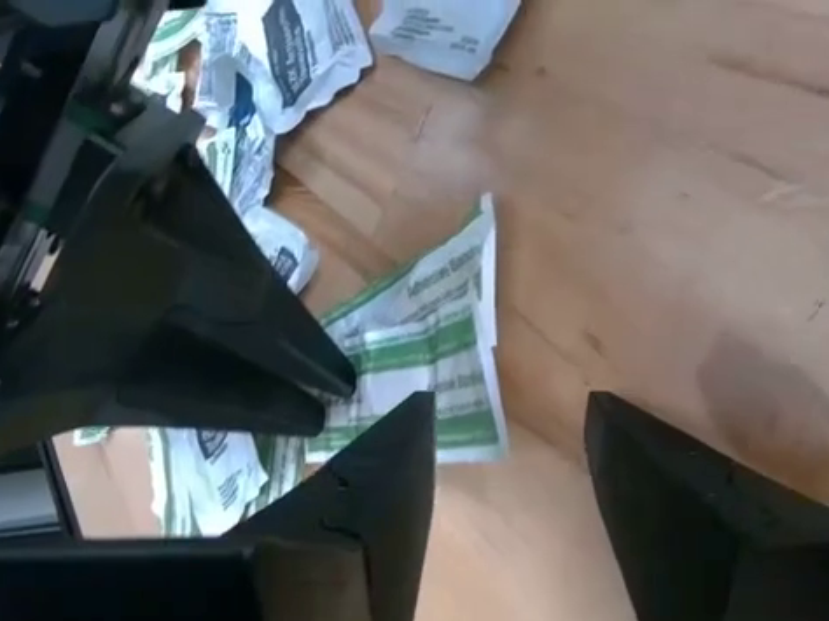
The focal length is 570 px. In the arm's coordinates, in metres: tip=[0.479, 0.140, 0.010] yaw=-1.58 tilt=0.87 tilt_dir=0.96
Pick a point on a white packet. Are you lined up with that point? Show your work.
White packet: pixel (441, 34)
Where the gripper would land if lowered straight down: (554, 407)
Error right in the image ≈ -0.031 m
Error up in the image ≈ 0.093 m
Image right, in the arm's axes = (cos(yaw), sin(yaw)) = (cos(-1.58), sin(-1.58)) = (-0.009, -1.000)
Image up, in the arm's axes = (-sin(yaw), cos(yaw)) = (1.000, -0.009)
Move = error right × image right + error up × image up = -0.031 × (-0.009, -1.000) + 0.093 × (1.000, -0.009) = (0.093, 0.030) m
Target = tip + move = (0.479, 0.140) + (0.093, 0.030) = (0.572, 0.170) m
Length of the move = √(0.093² + 0.030²) = 0.098 m
Lined up (within 0.02 m)? 0.098 ≥ 0.02, so no
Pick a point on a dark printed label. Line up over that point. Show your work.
Dark printed label: pixel (289, 58)
Where the gripper would land if lowered straight down: (554, 407)
Error right in the image ≈ -0.097 m
Error up in the image ≈ 0.110 m
Image right, in the arm's axes = (cos(yaw), sin(yaw)) = (cos(-1.58), sin(-1.58)) = (-0.009, -1.000)
Image up, in the arm's axes = (-sin(yaw), cos(yaw)) = (1.000, -0.009)
Move = error right × image right + error up × image up = -0.097 × (-0.009, -1.000) + 0.110 × (1.000, -0.009) = (0.111, 0.096) m
Target = tip + move = (0.479, 0.140) + (0.111, 0.096) = (0.590, 0.236) m
Length of the move = √(0.111² + 0.096²) = 0.147 m
Already lined up (within 0.02 m)? 0.147 ≥ 0.02, so no
